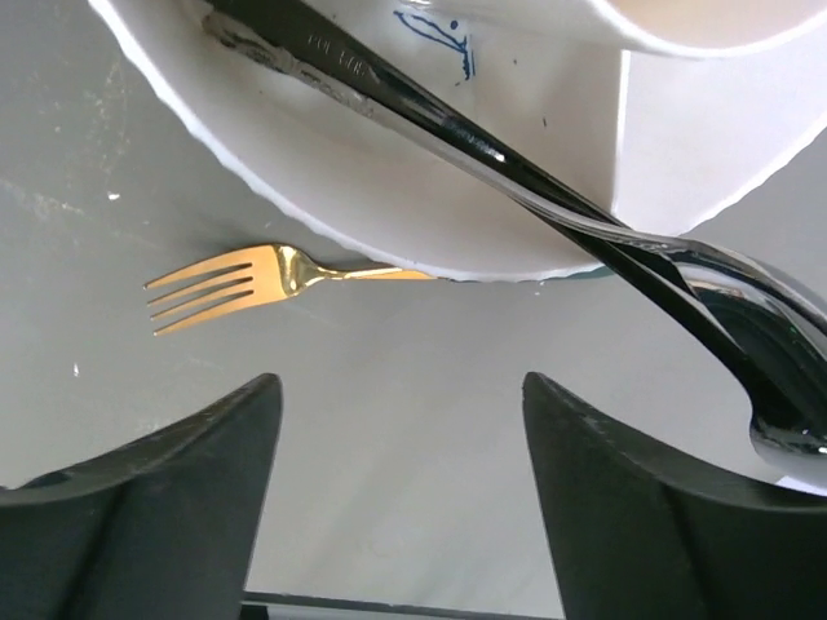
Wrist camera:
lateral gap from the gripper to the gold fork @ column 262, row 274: 0.052 m to the left
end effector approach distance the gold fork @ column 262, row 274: 0.051 m
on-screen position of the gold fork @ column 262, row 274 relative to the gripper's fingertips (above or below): above
